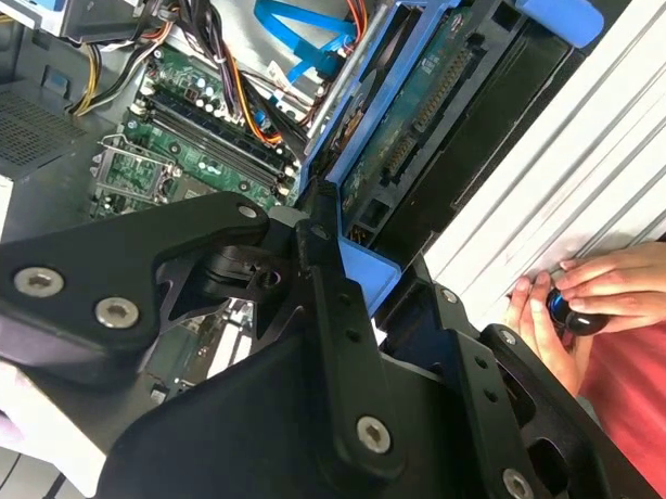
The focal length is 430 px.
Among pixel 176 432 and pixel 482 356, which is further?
pixel 482 356

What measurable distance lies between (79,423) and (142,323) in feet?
0.053

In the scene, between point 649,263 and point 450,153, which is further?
point 649,263

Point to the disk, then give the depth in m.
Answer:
[420,107], 0.113 m

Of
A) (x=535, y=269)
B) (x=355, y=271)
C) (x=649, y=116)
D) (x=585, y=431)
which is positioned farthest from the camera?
(x=535, y=269)

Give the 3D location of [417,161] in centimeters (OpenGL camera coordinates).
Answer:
(2.3, 2.4, -11.8)

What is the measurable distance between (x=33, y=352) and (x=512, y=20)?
0.375ft

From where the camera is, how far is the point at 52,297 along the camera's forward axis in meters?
0.064

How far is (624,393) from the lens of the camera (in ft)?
2.034

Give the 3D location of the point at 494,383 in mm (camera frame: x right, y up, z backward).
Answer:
(34, -28, -91)

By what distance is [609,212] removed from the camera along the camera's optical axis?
455 millimetres

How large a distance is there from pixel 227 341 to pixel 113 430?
1.491 ft

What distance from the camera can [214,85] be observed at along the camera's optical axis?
38.2 centimetres

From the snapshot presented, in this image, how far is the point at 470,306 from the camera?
0.520m

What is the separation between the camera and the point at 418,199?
124mm

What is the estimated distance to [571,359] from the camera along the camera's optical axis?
48.7 cm

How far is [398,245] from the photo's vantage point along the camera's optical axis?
0.132 m
